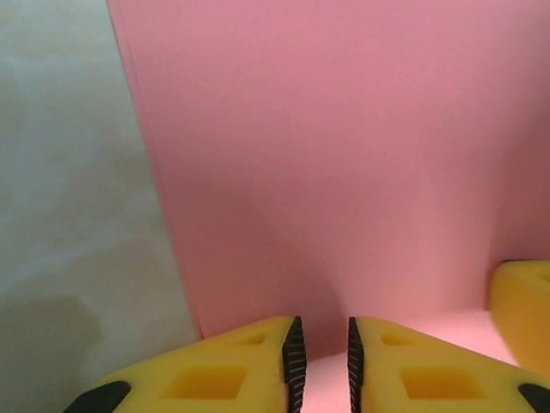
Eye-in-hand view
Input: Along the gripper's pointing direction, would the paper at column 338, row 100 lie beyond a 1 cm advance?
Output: yes
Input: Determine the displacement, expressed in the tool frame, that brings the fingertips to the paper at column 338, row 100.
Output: 0.3 cm to the right, 4.5 cm up and 2.1 cm forward
